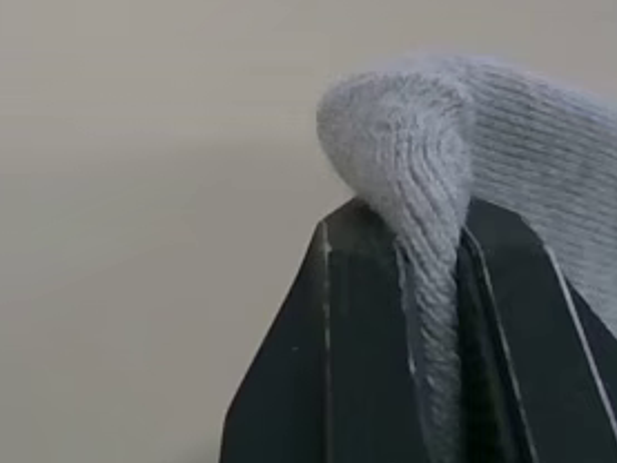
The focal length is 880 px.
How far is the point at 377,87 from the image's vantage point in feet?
0.285

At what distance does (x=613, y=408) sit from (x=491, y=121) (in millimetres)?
39

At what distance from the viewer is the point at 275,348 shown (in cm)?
6.9

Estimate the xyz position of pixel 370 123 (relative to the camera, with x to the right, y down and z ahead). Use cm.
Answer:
(0.6, -1.0, 8.4)

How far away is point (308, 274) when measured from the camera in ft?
0.246

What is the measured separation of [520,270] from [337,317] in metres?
0.016

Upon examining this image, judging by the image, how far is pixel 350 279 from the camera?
7.2cm

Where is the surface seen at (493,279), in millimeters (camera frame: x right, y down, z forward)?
(15, 4, 71)

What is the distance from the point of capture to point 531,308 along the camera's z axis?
0.069 meters

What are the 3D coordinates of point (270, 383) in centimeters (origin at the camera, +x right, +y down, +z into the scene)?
(-0.3, 1.1, 6.7)

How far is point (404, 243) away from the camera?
75 millimetres

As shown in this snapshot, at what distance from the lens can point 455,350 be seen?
0.233 feet

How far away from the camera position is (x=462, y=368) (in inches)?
2.78

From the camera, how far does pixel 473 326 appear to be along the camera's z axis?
7.0cm
